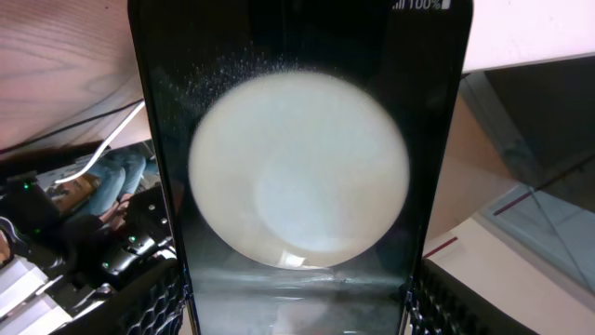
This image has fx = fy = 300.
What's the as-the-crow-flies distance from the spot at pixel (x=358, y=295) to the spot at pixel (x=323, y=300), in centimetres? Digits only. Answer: 1.1
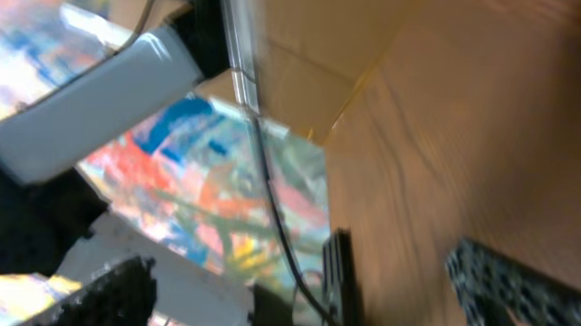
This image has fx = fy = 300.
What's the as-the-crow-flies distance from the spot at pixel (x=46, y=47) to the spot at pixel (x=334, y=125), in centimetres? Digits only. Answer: 77.0
